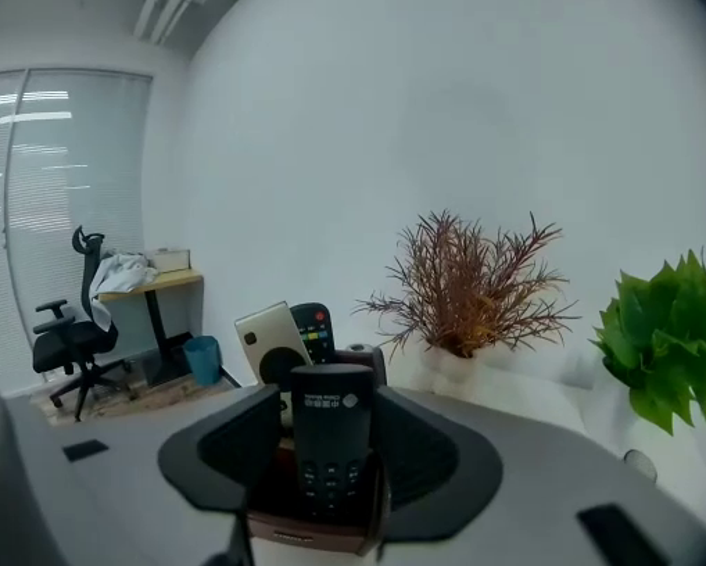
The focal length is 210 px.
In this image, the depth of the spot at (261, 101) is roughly 58.1 centimeters.
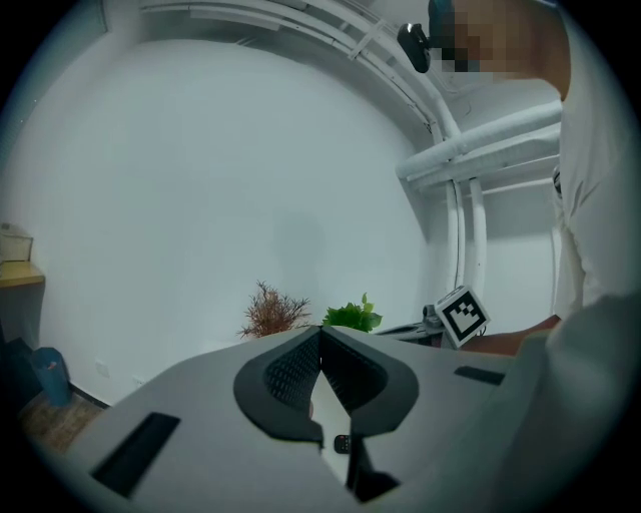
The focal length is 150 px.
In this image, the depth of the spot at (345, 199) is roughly 80.2 centimeters.
